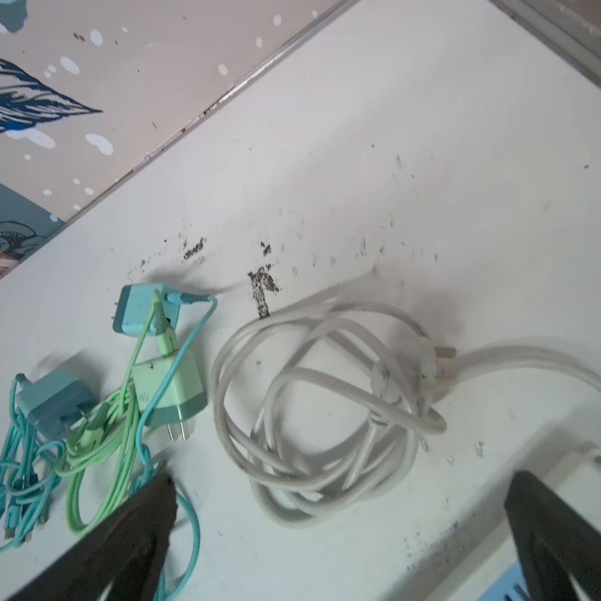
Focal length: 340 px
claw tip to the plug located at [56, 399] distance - 30cm
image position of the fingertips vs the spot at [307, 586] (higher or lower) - higher
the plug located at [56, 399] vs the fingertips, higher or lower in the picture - higher
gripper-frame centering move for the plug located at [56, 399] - left: 23cm; down: 11cm
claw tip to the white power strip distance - 11cm
